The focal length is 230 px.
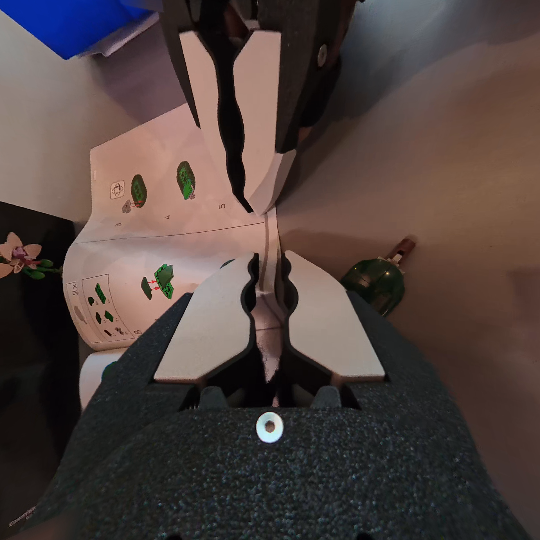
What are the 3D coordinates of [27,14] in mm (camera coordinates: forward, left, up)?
(188, 201, 212)

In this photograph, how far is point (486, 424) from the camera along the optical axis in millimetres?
114

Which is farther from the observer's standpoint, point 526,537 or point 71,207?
point 71,207

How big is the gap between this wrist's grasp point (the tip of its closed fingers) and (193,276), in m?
0.053

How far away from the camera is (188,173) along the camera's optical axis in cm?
18.7

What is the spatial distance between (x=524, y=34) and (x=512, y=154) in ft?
0.227

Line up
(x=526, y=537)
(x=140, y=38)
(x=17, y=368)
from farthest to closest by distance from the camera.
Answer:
(x=140, y=38), (x=17, y=368), (x=526, y=537)

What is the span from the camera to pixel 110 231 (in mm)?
199

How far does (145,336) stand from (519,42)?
23.9cm

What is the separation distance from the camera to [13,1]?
17.9 centimetres

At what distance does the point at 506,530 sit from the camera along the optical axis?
39 mm

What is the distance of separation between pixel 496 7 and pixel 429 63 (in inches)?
1.67

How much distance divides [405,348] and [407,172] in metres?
0.114

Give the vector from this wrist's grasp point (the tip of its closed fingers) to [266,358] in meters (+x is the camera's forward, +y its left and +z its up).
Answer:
(0.005, 0.002, -0.067)

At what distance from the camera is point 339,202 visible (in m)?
0.148

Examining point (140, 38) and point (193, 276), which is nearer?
point (193, 276)

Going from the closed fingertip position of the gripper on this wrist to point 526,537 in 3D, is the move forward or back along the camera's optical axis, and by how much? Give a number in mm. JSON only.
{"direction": "back", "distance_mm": 105}

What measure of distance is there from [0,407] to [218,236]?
186 mm

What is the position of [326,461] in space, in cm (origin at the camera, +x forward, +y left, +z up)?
(4.4, -1.1, -3.8)

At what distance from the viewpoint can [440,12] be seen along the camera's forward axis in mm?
140

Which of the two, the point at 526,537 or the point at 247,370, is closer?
the point at 526,537

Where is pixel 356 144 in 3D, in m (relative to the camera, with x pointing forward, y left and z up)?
(0.148, -0.056, 0.082)

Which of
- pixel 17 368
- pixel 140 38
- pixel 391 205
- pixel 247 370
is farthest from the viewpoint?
pixel 140 38

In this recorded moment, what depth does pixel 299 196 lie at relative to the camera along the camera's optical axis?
15.6 centimetres

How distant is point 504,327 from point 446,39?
0.561ft

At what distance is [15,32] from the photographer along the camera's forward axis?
29.3 centimetres

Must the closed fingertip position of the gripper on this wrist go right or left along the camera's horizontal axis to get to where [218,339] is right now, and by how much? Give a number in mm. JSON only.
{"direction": "left", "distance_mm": 17}
